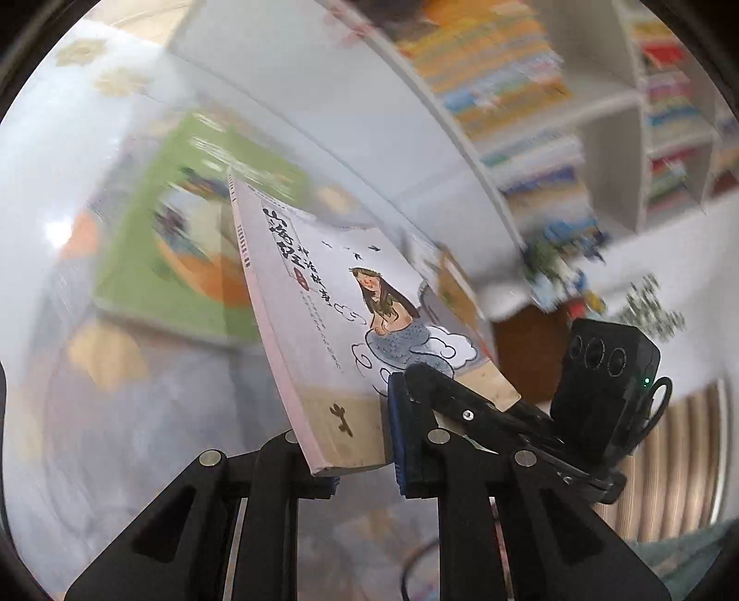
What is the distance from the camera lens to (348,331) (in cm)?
14.3

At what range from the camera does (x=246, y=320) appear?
203 millimetres

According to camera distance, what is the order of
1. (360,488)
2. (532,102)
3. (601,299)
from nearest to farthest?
(360,488) < (532,102) < (601,299)

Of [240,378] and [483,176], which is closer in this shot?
[240,378]

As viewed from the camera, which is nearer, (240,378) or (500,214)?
(240,378)

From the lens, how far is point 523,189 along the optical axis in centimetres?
54.2

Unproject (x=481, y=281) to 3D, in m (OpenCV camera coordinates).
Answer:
(0.333, -0.077, 0.766)

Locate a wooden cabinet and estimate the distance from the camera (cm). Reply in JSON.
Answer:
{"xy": [527, 347], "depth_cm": 71.6}

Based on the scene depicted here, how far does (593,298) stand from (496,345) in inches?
19.60

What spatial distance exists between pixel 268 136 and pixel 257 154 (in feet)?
0.15

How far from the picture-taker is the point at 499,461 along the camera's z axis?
0.07 metres

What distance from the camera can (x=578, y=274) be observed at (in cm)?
63.3

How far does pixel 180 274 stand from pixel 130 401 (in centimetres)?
9.5

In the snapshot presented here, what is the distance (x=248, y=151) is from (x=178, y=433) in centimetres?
27.9

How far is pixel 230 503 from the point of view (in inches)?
2.41

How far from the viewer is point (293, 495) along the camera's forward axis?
0.201 ft

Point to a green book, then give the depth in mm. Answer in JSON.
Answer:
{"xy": [184, 230], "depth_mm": 179}

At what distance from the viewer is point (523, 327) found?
74.1 centimetres

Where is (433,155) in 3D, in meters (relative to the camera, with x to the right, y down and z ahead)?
(0.111, -0.247, 0.403)
